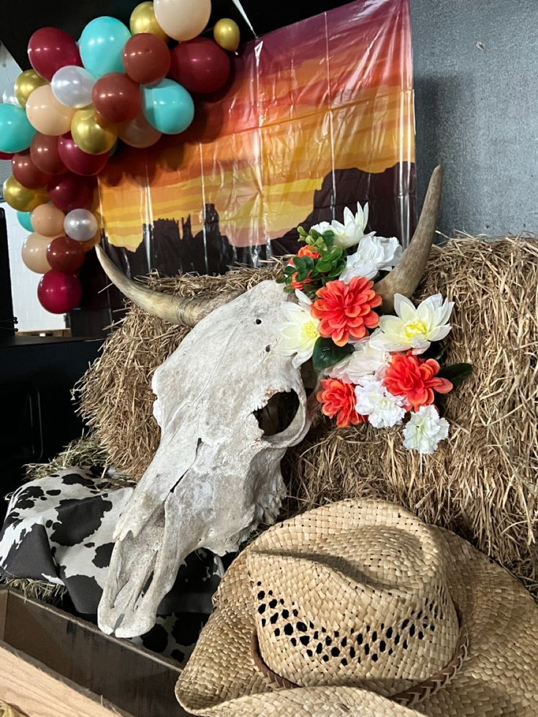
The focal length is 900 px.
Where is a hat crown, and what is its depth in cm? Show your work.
Location: (354, 602)
Edge pixels: (251, 582), (457, 623)
Span in pixels = sqrt((457 - 251)^2 + (623 - 582)^2) = 210 px
Actual span ≈ 19.5 cm
Depth = focal length * actual span / span in pixels = 900 * 19.5 / 210 = 83.6 cm
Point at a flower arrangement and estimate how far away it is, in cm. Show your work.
Location: (365, 337)
Edge pixels: (301, 227), (430, 453)
Span in pixels = sqrt((430 - 301)^2 + (453 - 227)^2) = 260 px
Actual span ≈ 29.3 cm
Depth = focal length * actual span / span in pixels = 900 * 29.3 / 260 = 101.4 cm
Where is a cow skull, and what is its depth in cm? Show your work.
Location: (217, 434)
Edge pixels: (104, 631), (436, 171)
Span in pixels = sqrt((436 - 104)^2 + (631 - 171)^2) = 567 px
Actual span ≈ 63.6 cm
Depth = focal length * actual span / span in pixels = 900 * 63.6 / 567 = 101.0 cm
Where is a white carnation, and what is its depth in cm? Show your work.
Location: (372, 257)
Edge pixels: (338, 277), (399, 243)
Span in pixels = sqrt((399 - 338)^2 + (277 - 243)^2) = 70 px
Actual span ≈ 8.0 cm
Depth = focal length * actual span / span in pixels = 900 * 8.0 / 70 = 102.9 cm
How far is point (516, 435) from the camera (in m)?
0.993
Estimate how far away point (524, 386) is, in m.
0.988
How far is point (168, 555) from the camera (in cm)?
94.7
